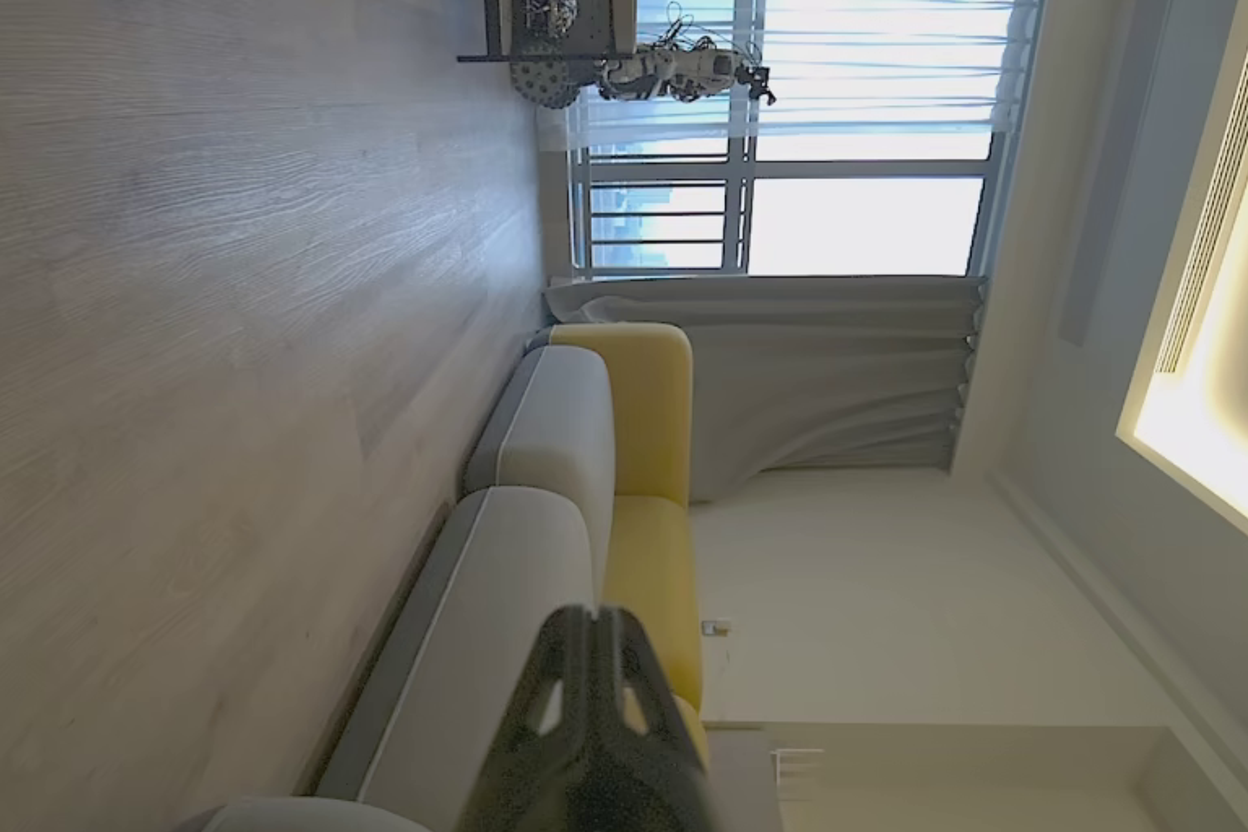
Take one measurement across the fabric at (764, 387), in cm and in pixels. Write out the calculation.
Actual size ≈ 90.3 cm
Edge pixels: (764, 278), (764, 468)
Size in the image = 468 - 278 = 190 px
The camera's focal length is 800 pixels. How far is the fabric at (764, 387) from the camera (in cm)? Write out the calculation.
Depth = focal length × actual size / size in the image = 800 × 90.3 / 190 = 380.2 cm
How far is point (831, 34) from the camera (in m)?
3.322
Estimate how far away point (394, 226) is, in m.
1.558
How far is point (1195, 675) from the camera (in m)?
2.877
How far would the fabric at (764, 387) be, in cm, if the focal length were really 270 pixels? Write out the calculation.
Depth = focal length × actual size / size in the image = 270 × 90.3 / 190 = 128.3 cm
